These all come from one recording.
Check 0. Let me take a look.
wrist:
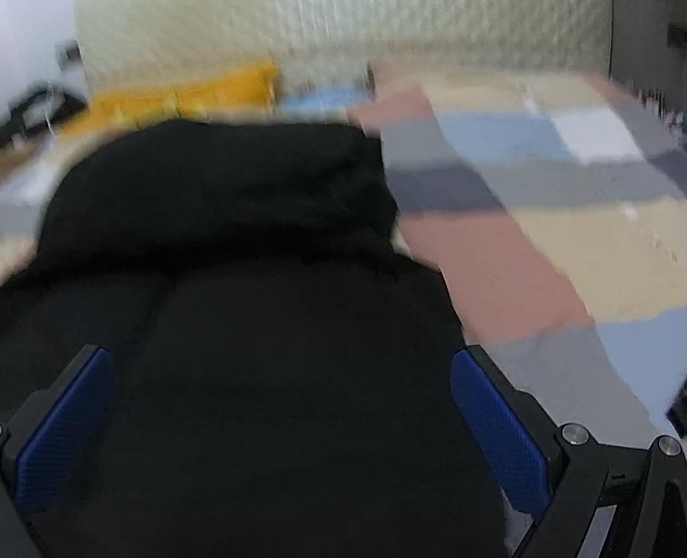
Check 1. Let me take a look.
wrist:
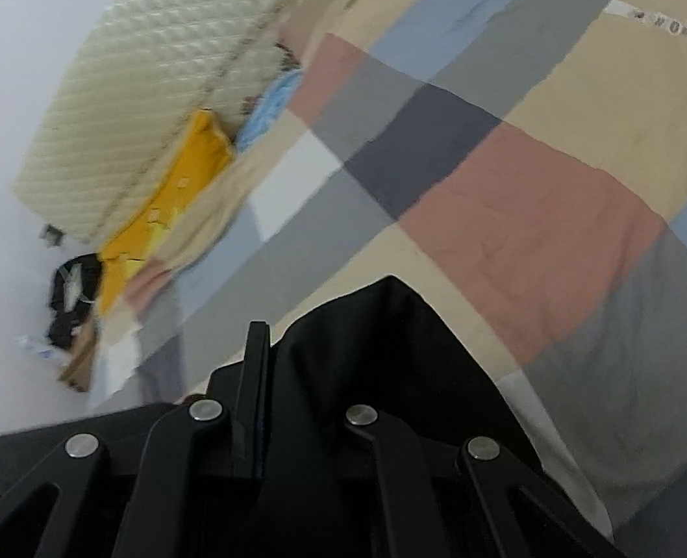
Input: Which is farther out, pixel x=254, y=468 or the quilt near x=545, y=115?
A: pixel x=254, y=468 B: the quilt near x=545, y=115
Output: B
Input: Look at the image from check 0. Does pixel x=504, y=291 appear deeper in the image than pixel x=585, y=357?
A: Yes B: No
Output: A
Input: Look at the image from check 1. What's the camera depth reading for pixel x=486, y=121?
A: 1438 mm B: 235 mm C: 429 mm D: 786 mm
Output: C
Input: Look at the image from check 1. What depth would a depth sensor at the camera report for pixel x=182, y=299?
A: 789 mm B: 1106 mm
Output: A
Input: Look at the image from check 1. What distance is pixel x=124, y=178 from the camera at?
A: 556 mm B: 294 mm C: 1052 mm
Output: C
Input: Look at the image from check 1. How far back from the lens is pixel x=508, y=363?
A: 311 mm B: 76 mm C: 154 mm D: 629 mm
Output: A
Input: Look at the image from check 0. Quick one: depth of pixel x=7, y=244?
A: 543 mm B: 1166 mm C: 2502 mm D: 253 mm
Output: A
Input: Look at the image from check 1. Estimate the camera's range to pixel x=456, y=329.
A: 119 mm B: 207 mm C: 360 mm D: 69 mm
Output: C
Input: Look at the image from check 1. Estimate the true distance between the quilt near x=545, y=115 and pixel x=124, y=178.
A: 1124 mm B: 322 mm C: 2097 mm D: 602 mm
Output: A
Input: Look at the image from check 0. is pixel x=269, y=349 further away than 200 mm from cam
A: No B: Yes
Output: B
